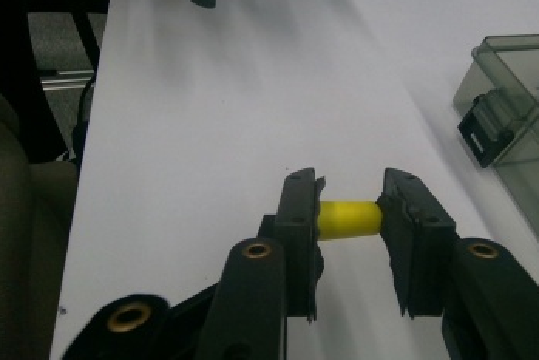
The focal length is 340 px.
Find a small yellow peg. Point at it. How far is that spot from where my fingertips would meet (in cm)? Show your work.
Where the fingertips would meet: at (347, 200), depth ≈ 11.2 cm
Small yellow peg: at (349, 220), depth ≈ 9.7 cm
Ahead = object depth - fingertip depth = 9.7 - 11.2 = -1.5 cm
Right of the fingertips ≈ 0.0 cm
Down from the fingertips ≈ 0.5 cm
Total distance = sqrt(ahead^2 + right^2 + down^2) = sqrt((-1.5)^2 + 0.0^2 + 0.5^2) = 1.6 cm
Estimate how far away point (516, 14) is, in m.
0.270
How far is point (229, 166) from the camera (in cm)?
15.9
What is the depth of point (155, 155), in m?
0.158
